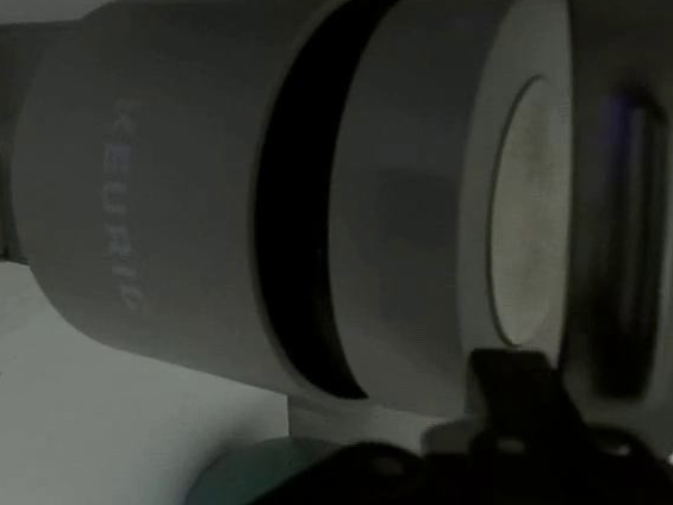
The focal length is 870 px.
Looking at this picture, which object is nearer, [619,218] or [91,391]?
[619,218]

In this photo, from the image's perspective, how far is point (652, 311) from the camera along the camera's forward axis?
0.172m

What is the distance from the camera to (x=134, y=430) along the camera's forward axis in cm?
53.6

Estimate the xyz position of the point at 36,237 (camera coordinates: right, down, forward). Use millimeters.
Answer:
(-88, -4, 260)

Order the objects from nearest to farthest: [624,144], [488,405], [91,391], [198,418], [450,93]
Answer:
1. [488,405]
2. [624,144]
3. [450,93]
4. [91,391]
5. [198,418]

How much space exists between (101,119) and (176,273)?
0.159ft

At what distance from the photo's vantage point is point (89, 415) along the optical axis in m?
0.508

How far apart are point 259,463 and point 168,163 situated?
1.288 feet

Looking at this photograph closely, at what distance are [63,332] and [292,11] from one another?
31.9cm

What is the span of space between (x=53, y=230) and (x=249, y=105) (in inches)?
3.16

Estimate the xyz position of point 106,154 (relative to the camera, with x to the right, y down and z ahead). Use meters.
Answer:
(-0.061, -0.026, 0.235)

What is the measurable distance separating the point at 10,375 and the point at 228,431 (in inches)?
7.20

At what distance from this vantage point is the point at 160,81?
0.229 m

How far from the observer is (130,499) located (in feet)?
1.775

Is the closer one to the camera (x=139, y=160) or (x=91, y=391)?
(x=139, y=160)

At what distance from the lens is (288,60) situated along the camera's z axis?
8.19 inches

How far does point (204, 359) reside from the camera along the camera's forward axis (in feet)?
0.769

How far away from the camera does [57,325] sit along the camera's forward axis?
48.5 cm

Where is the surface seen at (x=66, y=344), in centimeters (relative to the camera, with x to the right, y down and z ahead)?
(-15.1, 5.2, 49.0)

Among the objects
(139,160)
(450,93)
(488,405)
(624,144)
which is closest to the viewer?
(488,405)

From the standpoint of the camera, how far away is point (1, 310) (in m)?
0.456

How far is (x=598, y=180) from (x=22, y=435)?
39.0 centimetres

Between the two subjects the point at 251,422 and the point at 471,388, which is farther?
the point at 251,422
